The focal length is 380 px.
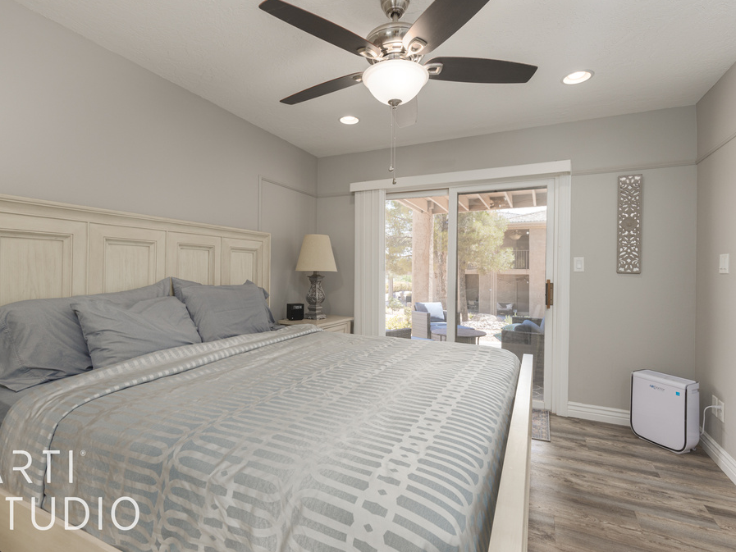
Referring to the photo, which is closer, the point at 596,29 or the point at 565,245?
the point at 596,29

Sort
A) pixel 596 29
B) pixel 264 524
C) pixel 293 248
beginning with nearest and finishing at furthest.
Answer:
pixel 264 524, pixel 596 29, pixel 293 248

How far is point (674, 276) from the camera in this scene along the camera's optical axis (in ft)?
9.64

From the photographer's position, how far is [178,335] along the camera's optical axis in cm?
196

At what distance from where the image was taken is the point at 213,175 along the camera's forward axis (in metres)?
2.94

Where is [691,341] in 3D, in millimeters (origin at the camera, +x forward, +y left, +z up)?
(2899, -2441, -496)

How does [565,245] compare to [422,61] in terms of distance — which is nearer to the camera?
[422,61]

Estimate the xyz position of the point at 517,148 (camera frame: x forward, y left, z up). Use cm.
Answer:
(340, -133, 114)

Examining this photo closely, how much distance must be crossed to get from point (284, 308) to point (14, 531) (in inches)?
103

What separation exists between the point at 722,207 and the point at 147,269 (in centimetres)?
369

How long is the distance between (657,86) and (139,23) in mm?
3276

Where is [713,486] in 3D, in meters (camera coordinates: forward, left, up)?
(2.18, -1.96, -1.20)

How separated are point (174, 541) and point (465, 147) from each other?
3570mm

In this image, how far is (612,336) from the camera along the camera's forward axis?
10.2 feet

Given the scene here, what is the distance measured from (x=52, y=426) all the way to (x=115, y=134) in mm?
1789

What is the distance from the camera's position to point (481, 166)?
3.55 metres

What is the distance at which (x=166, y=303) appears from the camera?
2121mm

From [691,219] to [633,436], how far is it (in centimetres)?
169

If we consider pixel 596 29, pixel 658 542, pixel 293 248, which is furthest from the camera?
pixel 293 248

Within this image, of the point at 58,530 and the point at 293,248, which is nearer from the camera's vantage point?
the point at 58,530

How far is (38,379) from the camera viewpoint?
153 centimetres

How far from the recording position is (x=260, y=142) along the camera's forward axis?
3.42m

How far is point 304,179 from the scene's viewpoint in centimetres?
409
